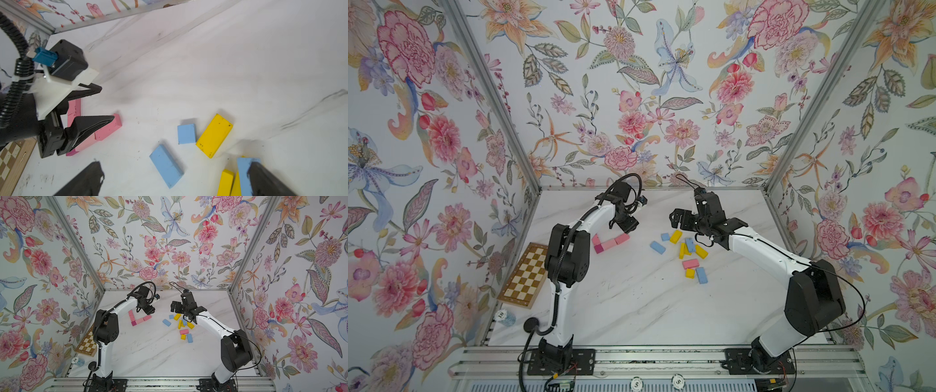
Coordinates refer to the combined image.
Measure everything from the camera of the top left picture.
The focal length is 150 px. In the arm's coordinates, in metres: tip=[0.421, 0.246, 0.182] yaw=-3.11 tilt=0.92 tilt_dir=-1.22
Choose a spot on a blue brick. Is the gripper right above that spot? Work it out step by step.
Blue brick: at (245, 186)
Spot straight below the gripper: (215, 161)
Error right in the image ≈ 0.041 m
Error up in the image ≈ -0.024 m
Image right, in the arm's axes = (cos(yaw), sin(yaw)) = (cos(-3.11), sin(-3.11)) = (-1.000, -0.032)
Image up, in the arm's axes = (-sin(yaw), cos(yaw)) = (0.032, -1.000)
Move = error right × image right + error up × image up = 0.041 × (-1.000, -0.032) + (-0.024) × (0.032, -1.000) = (-0.042, 0.023) m
New position = tip + move = (0.421, 0.246) + (-0.042, 0.023) = (0.379, 0.269) m
Distance to move = √((-0.042)² + 0.023²) = 0.048 m
Lined up (within 0.02 m)? 0.048 ≥ 0.02, so no
